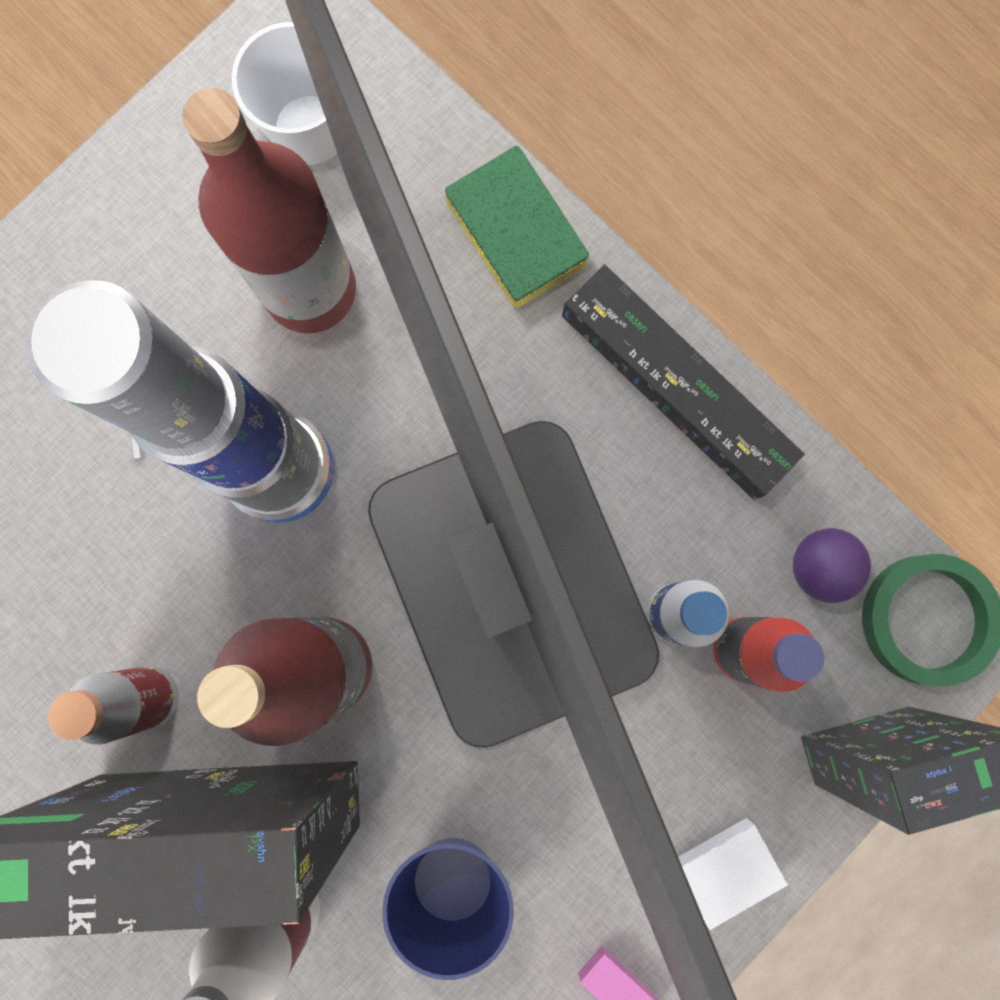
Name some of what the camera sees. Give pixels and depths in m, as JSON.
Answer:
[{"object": "monitor", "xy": [579, 535], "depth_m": 0.835}, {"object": "bottle", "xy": [768, 653], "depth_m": 0.707}]

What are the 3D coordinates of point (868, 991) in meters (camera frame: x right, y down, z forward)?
(0.373, 0.497, 1.090)

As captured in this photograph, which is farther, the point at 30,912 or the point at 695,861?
the point at 695,861

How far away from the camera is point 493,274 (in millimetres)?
858

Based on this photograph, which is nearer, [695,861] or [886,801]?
[886,801]

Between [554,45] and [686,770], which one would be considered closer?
[686,770]

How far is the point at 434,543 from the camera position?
83.3 centimetres

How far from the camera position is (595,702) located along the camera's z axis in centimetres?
36.4

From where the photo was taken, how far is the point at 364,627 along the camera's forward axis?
0.84 metres

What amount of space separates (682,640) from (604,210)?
1225mm

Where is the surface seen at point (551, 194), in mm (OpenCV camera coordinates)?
(42, -248, 873)

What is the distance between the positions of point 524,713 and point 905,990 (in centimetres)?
53.3

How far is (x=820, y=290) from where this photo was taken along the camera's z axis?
71.52 inches

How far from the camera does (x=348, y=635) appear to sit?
0.77 metres

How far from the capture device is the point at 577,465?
0.84 m

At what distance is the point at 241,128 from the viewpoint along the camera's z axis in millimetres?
572

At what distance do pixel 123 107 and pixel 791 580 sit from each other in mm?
659

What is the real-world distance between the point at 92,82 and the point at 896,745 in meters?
1.73
